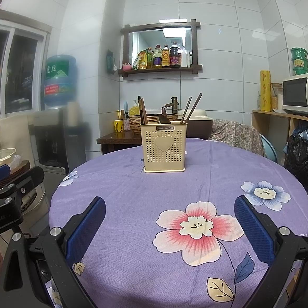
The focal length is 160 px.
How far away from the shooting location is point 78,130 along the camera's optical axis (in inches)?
41.28

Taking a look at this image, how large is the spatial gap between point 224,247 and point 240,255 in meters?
0.031

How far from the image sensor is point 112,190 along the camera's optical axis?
415 millimetres

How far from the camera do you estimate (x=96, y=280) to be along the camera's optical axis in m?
0.161

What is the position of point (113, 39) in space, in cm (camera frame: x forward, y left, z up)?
(119.0, 40.0, 104.9)

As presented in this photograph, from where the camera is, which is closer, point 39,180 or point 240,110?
point 39,180

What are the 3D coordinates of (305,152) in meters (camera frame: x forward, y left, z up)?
(0.514, -0.722, 0.001)

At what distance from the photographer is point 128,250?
22.2 cm

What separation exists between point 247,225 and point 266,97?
137.9cm

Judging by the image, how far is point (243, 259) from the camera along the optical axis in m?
0.175

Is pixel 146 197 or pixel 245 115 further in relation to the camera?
pixel 245 115

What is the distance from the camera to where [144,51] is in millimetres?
1259

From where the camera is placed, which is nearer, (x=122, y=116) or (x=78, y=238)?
(x=78, y=238)

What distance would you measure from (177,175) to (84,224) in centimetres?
42.1

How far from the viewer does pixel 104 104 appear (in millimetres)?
1225

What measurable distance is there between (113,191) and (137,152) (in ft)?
1.126

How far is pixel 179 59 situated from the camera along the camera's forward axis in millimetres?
1198
